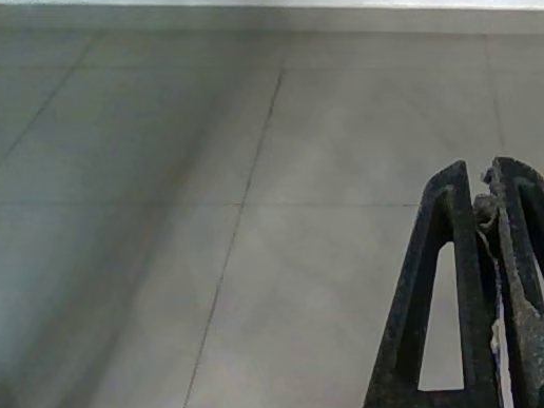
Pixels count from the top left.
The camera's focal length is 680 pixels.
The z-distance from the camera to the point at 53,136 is 1.71 m.
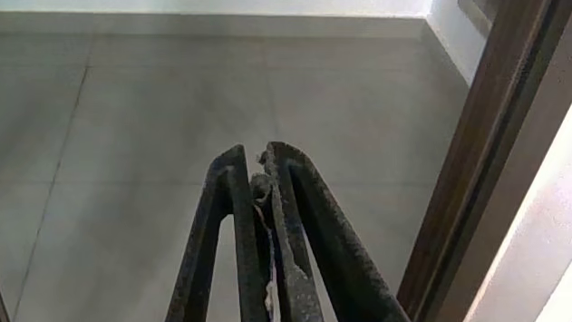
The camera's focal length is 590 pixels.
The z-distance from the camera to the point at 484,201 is 0.59 m.
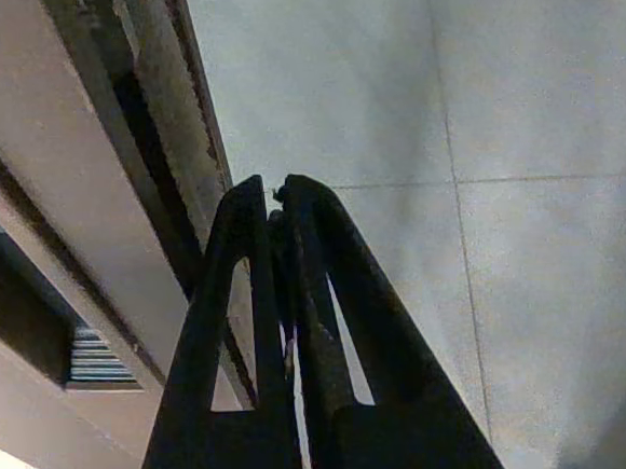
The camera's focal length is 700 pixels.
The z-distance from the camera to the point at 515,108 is 1.42 m.
